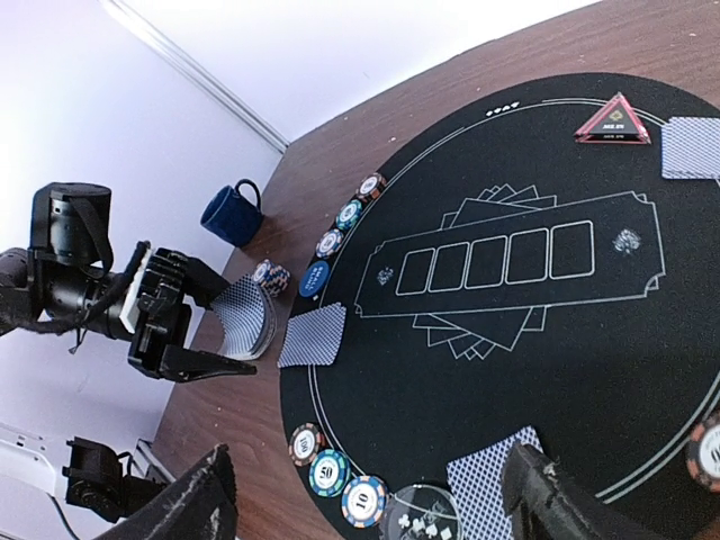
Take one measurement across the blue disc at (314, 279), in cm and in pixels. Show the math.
Real span ~ 4.5 cm
Edges: (306, 296), (323, 261)
Span in the image = sqrt((323 - 306)**2 + (296 - 261)**2) = 39 px
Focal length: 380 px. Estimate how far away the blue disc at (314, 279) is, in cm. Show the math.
Distance = focal length * real span / span in the image = 380 * 4.5 / 39 = 43.8 cm
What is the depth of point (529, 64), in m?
0.40
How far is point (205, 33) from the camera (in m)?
0.64
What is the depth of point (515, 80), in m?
0.40
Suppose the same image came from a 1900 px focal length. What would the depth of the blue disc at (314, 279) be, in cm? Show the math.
Distance = focal length * real span / span in the image = 1900 * 4.5 / 39 = 219.2 cm
